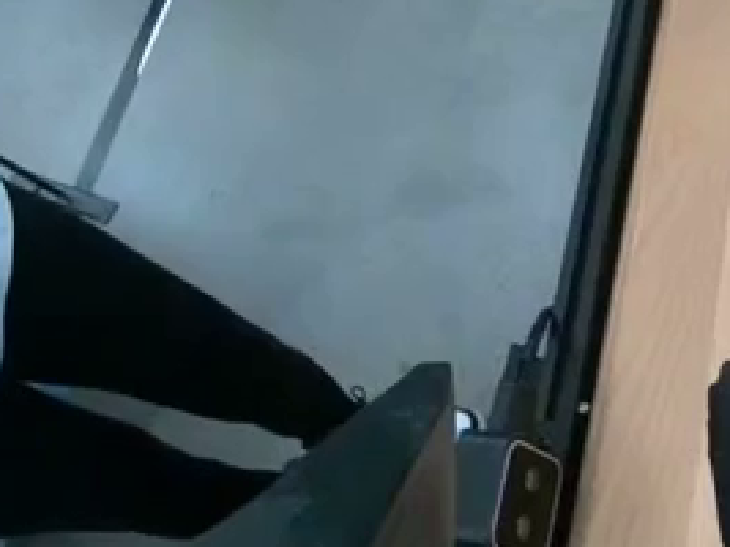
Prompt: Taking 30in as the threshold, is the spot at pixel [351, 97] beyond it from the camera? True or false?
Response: True.

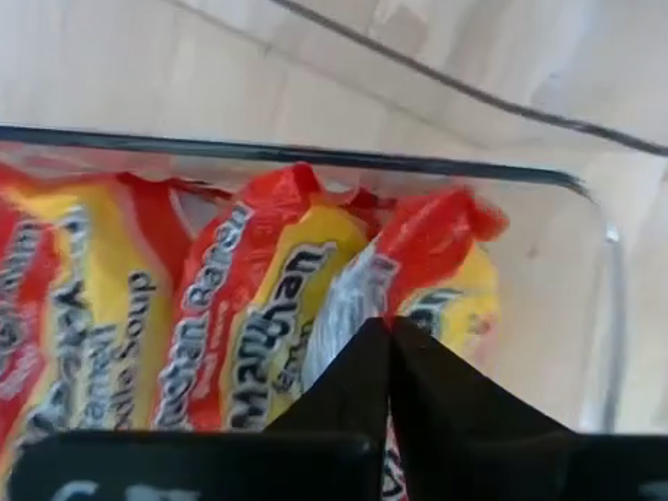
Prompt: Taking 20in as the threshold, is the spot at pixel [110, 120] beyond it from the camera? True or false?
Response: False.

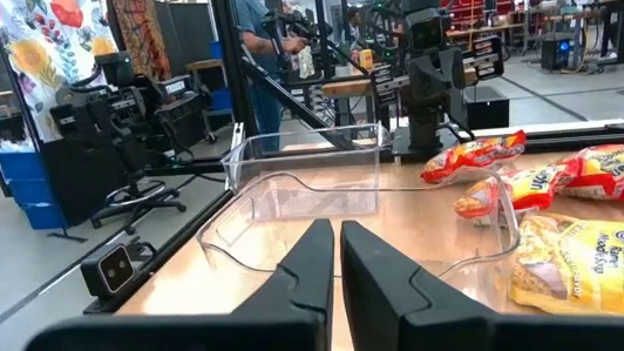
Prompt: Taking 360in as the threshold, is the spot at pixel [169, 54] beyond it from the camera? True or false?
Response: False.

